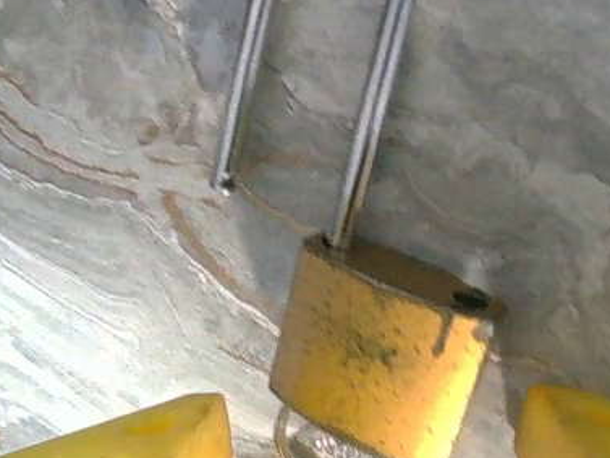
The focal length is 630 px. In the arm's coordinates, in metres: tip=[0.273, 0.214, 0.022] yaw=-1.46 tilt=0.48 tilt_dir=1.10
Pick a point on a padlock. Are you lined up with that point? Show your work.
Padlock: pixel (381, 373)
Where the gripper would land: (381, 421)
Error right in the image ≈ 0.003 m
Error up in the image ≈ 0.013 m
Image right, in the arm's axes = (cos(yaw), sin(yaw)) = (cos(-1.46), sin(-1.46)) = (0.111, -0.994)
Image up, in the arm's axes = (-sin(yaw), cos(yaw)) = (0.994, 0.111)
Move = error right · image right + error up · image up = 0.003 · (0.111, -0.994) + 0.013 · (0.994, 0.111) = (0.013, -0.002) m
New position = tip + move = (0.273, 0.214) + (0.013, -0.002) = (0.286, 0.212) m
Length of the move = √(0.013² + (-0.002)²) = 0.013 m
Lined up (within 0.02 m)? 0.013 < 0.02, so yes
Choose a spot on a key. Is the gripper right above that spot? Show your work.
Key: pixel (327, 457)
Where the gripper would land: (381, 421)
Error right in the image ≈ -0.015 m
Error up in the image ≈ -0.015 m
Image right, in the arm's axes = (cos(yaw), sin(yaw)) = (cos(-1.46), sin(-1.46)) = (0.111, -0.994)
Image up, in the arm's axes = (-sin(yaw), cos(yaw)) = (0.994, 0.111)
Move = error right · image right + error up · image up = -0.015 · (0.111, -0.994) + (-0.015) · (0.994, 0.111) = (-0.017, 0.013) m
New position = tip + move = (0.273, 0.214) + (-0.017, 0.013) = (0.256, 0.227) m
Length of the move = √((-0.017)² + 0.013²) = 0.021 m
Lined up (within 0.02 m)? 0.021 ≥ 0.02, so no
